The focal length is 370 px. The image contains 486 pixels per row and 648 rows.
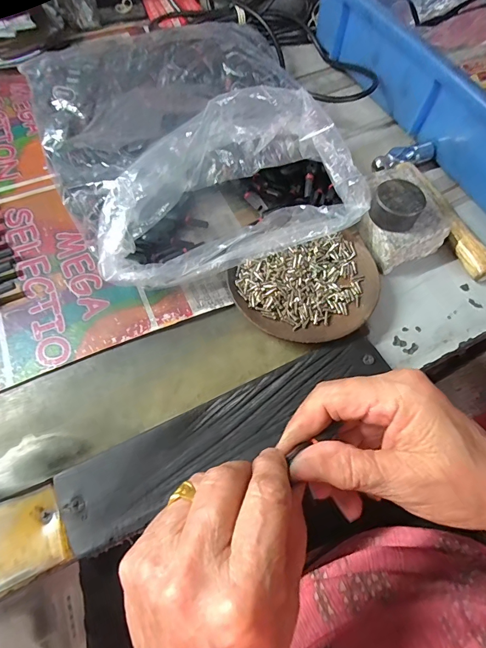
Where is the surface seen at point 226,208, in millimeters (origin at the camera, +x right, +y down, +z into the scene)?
(-15, -105, 339)

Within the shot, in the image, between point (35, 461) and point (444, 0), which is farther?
point (444, 0)

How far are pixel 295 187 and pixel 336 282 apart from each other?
0.10m

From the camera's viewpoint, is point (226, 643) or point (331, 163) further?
point (331, 163)

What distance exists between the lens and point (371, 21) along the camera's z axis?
0.36 m

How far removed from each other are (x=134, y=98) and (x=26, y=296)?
0.718 feet

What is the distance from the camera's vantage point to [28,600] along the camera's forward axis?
0.51 m

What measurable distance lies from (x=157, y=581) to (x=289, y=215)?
25.9 centimetres

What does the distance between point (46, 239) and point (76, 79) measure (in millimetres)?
175

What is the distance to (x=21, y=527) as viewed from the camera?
216 mm

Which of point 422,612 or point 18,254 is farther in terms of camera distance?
point 18,254

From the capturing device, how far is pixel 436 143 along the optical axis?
362 millimetres

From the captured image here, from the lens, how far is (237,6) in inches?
17.12

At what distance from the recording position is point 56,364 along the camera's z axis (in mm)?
265

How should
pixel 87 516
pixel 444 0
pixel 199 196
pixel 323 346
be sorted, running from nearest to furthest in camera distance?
1. pixel 87 516
2. pixel 323 346
3. pixel 199 196
4. pixel 444 0

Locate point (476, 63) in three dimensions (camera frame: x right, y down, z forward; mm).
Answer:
(288, -321, 460)

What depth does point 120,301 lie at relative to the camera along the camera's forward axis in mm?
290

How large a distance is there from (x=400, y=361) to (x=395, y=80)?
11.52 inches

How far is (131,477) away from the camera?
0.22 meters

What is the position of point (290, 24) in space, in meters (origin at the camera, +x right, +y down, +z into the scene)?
(0.059, -0.370, 0.463)

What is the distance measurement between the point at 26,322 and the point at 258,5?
45.1 cm

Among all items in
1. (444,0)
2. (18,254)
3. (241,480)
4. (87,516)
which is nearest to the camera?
(241,480)

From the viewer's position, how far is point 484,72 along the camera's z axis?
46.0cm
